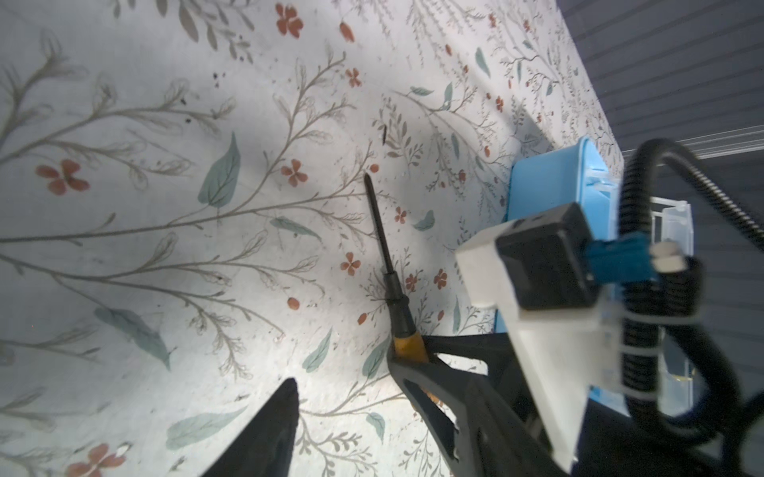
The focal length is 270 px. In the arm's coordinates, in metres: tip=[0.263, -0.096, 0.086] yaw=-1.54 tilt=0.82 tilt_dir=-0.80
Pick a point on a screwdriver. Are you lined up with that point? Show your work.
Screwdriver: pixel (407, 338)
Going straight down, the gripper lands at: (296, 340)
Offset right in the image ≈ 0.073 m
Offset up in the image ≈ -0.009 m
Image right, in the arm's axes = (cos(yaw), sin(yaw)) = (cos(-1.54), sin(-1.54)) = (0.031, -1.000)
Image up, in the arm's axes = (-sin(yaw), cos(yaw)) = (1.000, 0.031)
Move = offset right * image right + offset up * image up = 0.073 * (0.031, -1.000) + (-0.009) * (1.000, 0.031) = (-0.007, -0.073) m
Target = tip + move = (0.263, -0.096) + (-0.007, -0.073) = (0.256, -0.169) m
Length of the move = sqrt((-0.007)^2 + (-0.073)^2) = 0.073 m
Lined up (within 0.02 m)? 0.073 >= 0.02, so no
